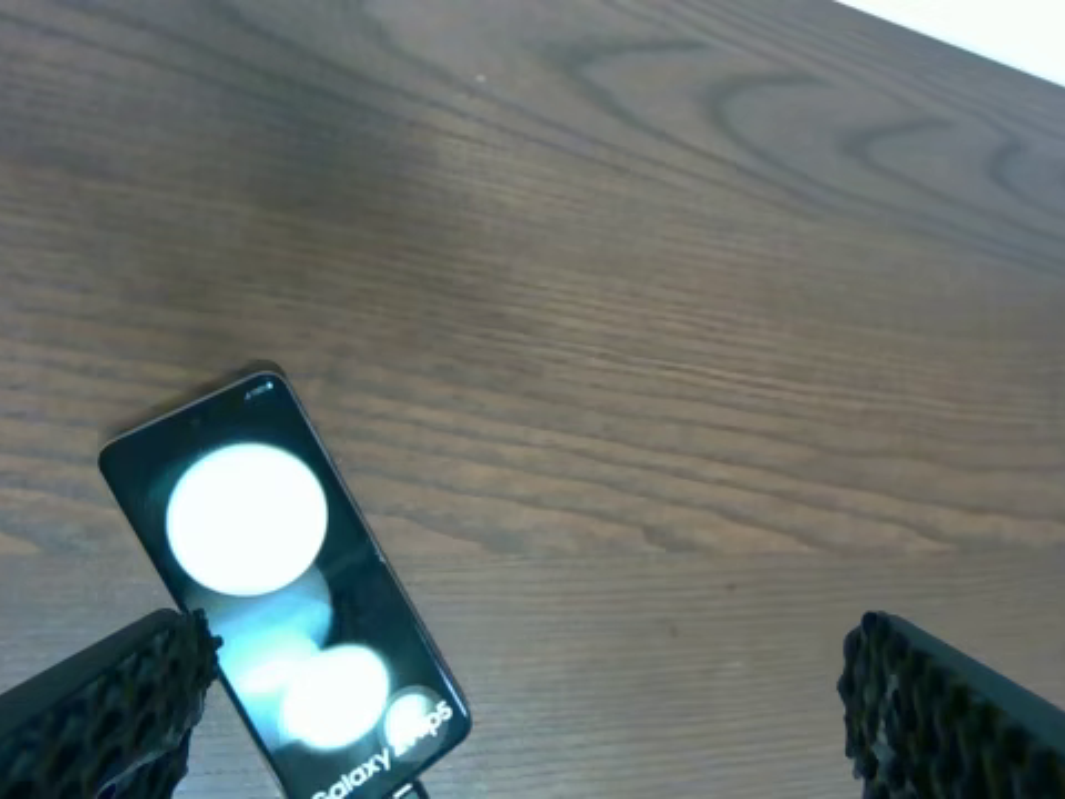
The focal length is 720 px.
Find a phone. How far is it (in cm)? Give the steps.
Pixel: (236, 500)
Edges: (220, 635), (377, 548)
Apparent size = √((377 − 220)² + (635 − 548)²) = 179 px
Physical size ≈ 6.2 cm
Distance = focal length × physical size ÷ apparent size = 720 × 6.2 ÷ 179 = 24.9 cm
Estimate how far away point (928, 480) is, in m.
0.415
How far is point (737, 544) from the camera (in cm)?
35.5
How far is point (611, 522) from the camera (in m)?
0.330
